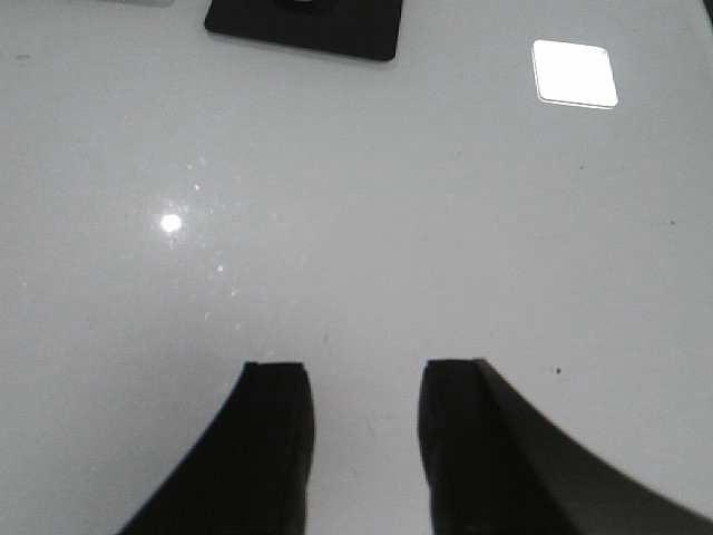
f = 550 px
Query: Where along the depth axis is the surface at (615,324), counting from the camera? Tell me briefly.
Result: The surface at (615,324) is at a depth of 37.4 centimetres.
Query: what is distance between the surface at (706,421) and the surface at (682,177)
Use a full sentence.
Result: The direct distance between the surface at (706,421) and the surface at (682,177) works out to 19.5 centimetres.
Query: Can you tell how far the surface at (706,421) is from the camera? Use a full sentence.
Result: The z-distance from the camera to the surface at (706,421) is 34.8 centimetres.
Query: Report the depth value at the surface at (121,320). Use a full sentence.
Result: The range from the camera to the surface at (121,320) is 34.1 centimetres.
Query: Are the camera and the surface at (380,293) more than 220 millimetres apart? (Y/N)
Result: Y
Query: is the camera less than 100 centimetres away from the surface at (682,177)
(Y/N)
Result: Y
